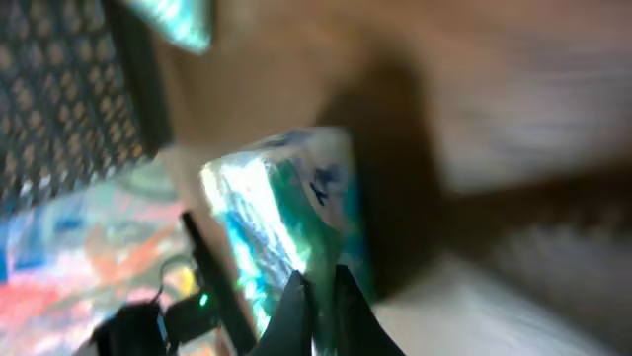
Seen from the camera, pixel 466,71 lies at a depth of 3 inches.
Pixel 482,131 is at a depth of 3 inches.
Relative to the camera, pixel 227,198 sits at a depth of 4 inches.
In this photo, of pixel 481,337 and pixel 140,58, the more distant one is pixel 140,58.
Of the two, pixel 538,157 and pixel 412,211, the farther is pixel 412,211.
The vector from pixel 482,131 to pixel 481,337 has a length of 2 inches.
